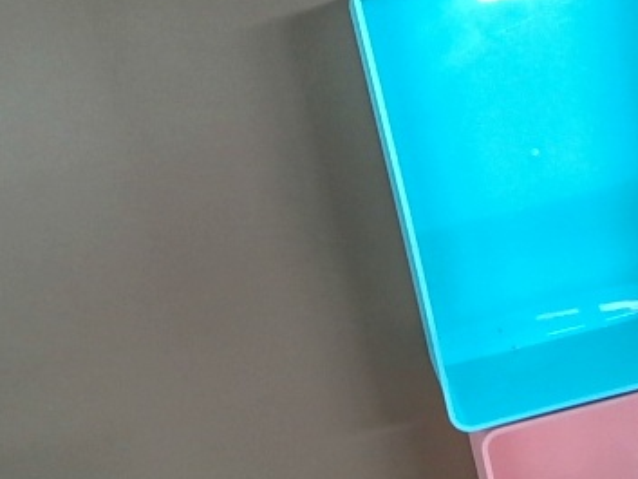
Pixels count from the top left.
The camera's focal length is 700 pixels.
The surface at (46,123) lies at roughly 0.524 meters from the camera.
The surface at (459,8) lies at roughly 0.530 meters from the camera.
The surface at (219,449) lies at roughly 0.565 meters from the camera.
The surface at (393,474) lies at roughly 0.577 meters from the camera.
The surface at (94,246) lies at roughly 0.538 meters from the camera.
